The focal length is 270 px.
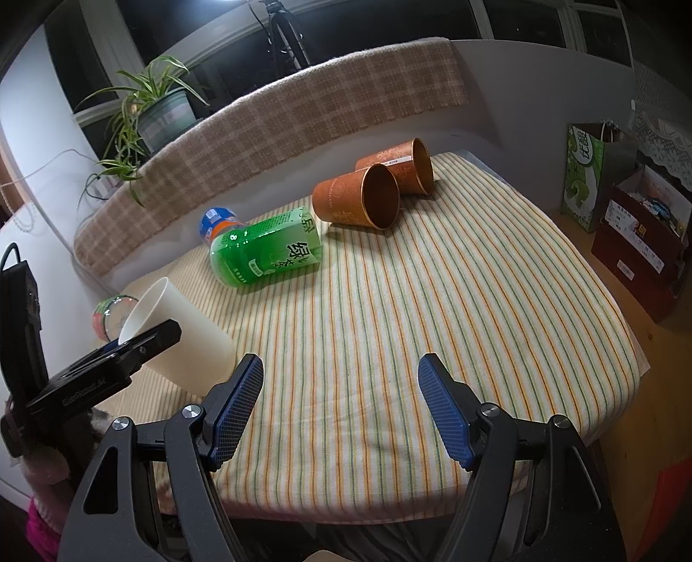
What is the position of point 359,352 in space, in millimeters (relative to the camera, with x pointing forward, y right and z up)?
(202, 14, -50)

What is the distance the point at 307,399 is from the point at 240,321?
12.7 cm

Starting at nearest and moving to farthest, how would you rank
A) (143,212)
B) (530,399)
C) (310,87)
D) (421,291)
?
(530,399)
(421,291)
(310,87)
(143,212)

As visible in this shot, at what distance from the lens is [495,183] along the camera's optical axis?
0.28 meters

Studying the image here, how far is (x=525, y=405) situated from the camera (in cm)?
12.9

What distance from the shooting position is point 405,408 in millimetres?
160

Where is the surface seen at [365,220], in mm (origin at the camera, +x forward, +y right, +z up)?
(262, 25, 67)

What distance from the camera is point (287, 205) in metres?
0.42

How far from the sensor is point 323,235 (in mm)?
323

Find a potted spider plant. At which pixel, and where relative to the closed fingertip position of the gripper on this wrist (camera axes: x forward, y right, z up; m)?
(152, 108), offset (0.227, -0.401, 0.414)

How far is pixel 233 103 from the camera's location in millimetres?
322

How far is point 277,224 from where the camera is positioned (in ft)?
0.85

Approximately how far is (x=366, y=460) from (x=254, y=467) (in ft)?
0.28

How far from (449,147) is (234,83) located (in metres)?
0.99

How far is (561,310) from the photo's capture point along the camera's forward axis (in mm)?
155

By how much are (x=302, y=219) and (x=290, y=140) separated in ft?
0.70

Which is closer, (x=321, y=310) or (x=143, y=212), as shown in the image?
(x=321, y=310)
